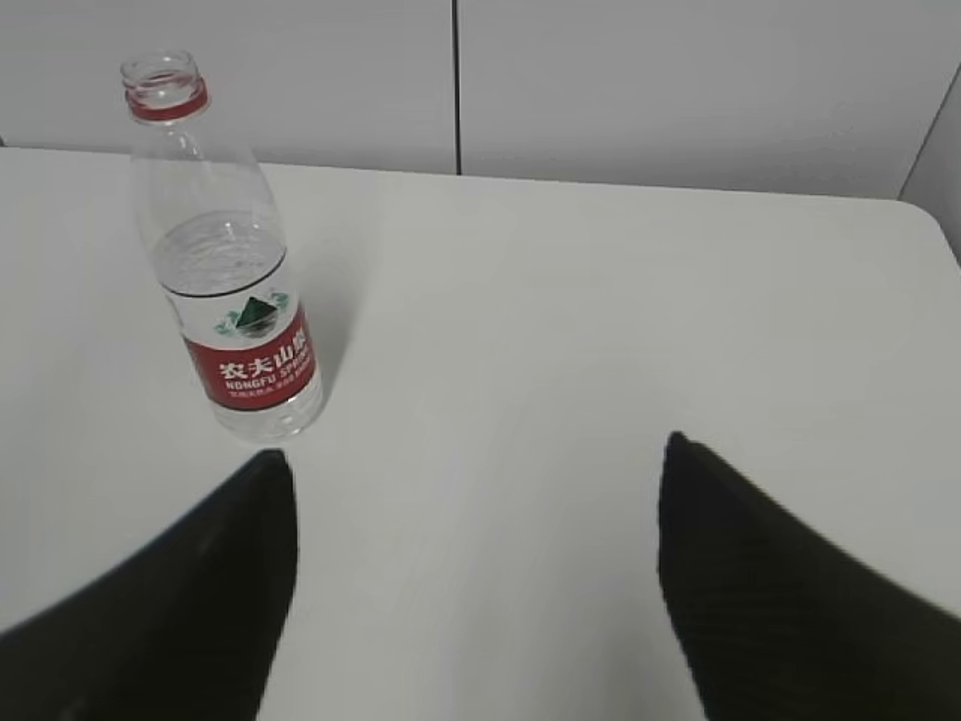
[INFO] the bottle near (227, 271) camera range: 34.9 cm
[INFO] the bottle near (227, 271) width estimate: 6.2 cm
